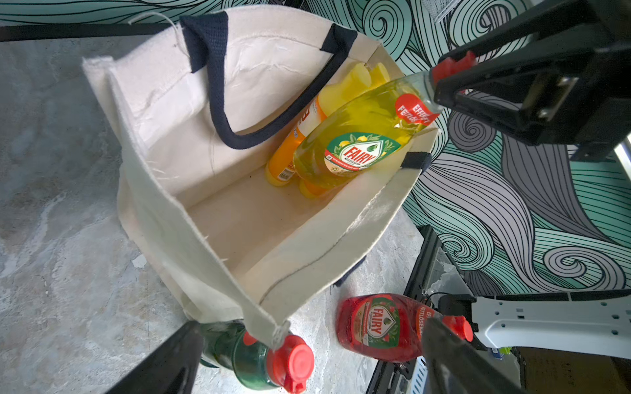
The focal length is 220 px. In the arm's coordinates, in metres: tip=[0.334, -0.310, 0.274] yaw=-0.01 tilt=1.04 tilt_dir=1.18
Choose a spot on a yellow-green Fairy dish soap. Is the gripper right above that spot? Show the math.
Yellow-green Fairy dish soap: pixel (359, 143)
Where the gripper would land: (285, 325)
Offset right in the picture ≈ 0.081 m
Offset up in the picture ≈ 0.156 m
Picture right, in the arm's axes = (cos(yaw), sin(yaw)) = (cos(-0.01), sin(-0.01)) = (1.000, -0.010)
Picture up, in the arm's axes = (-sin(yaw), cos(yaw)) = (0.010, 1.000)
Move = offset right × picture right + offset up × picture up = 0.081 × (1.000, -0.010) + 0.156 × (0.010, 1.000) = (0.083, 0.155) m
New position = tip + move = (0.334, -0.310) + (0.083, 0.155) = (0.417, -0.155) m
Distance to move = √(0.083² + 0.155²) = 0.176 m
Lined up (within 0.02 m)? 0.176 ≥ 0.02, so no
